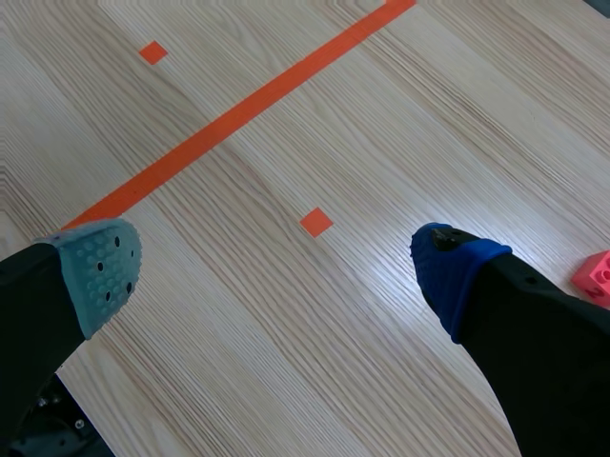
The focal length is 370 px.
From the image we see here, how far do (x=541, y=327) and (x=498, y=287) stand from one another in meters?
0.013

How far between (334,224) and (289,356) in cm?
10.5

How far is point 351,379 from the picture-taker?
26.1 cm

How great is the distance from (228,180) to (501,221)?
23.0 centimetres

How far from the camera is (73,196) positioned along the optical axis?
0.283 meters

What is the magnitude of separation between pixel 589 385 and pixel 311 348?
21.9 cm

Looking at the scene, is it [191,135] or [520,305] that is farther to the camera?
[191,135]

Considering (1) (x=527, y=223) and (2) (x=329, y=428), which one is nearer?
(2) (x=329, y=428)

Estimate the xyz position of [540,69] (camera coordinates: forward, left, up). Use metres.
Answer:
(0.373, -0.233, 0.159)

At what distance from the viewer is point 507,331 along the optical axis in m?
0.078

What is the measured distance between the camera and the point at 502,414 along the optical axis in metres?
0.264

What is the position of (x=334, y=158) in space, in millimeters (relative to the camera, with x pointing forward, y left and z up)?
(316, -19, 58)

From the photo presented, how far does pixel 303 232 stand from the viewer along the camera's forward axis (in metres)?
0.293

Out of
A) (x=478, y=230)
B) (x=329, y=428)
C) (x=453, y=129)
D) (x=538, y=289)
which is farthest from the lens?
(x=453, y=129)

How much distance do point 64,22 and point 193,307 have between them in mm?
289

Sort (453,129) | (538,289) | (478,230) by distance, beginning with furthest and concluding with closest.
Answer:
(453,129)
(478,230)
(538,289)

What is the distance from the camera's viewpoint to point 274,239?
0.947 feet

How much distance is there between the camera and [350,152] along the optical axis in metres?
0.320

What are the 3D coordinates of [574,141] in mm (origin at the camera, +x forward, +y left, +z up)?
(348, -249, 81)

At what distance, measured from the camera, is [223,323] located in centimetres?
26.5

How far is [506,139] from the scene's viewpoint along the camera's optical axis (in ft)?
1.119

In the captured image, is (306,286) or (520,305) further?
(306,286)

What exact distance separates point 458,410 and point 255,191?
0.221m
